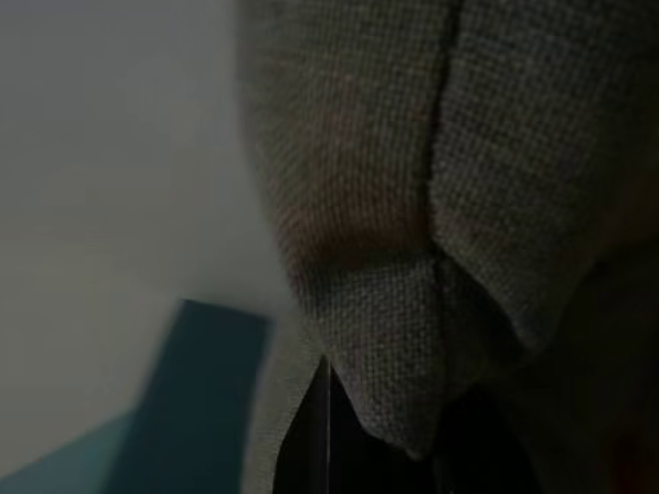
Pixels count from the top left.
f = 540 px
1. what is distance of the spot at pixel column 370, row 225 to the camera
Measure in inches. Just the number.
2.4
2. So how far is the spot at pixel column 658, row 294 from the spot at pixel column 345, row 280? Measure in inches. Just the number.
2.5
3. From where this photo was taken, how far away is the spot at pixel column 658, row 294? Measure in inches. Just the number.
3.7
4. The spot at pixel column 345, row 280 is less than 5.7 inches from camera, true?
Yep.
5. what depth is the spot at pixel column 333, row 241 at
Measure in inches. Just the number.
2.5
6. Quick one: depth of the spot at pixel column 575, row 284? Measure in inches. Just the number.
2.5
